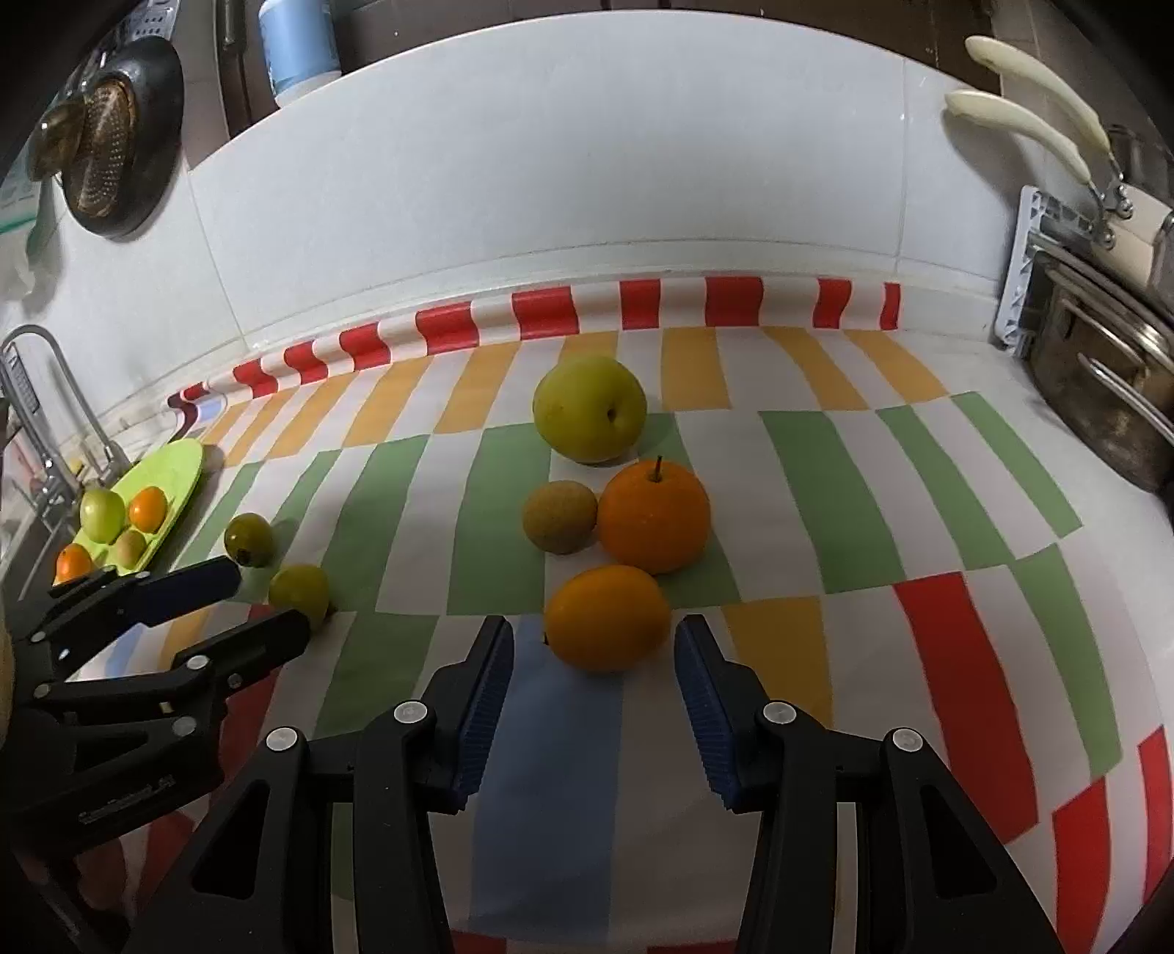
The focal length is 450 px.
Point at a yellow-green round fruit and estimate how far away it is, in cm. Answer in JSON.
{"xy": [560, 511], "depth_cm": 16.3}
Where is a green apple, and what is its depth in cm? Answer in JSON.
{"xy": [588, 402], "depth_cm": 18.3}
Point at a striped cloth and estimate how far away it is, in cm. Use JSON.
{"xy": [899, 564], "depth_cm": 14.9}
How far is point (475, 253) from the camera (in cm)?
29.0
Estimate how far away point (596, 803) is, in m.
0.108
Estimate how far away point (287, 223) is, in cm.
25.0
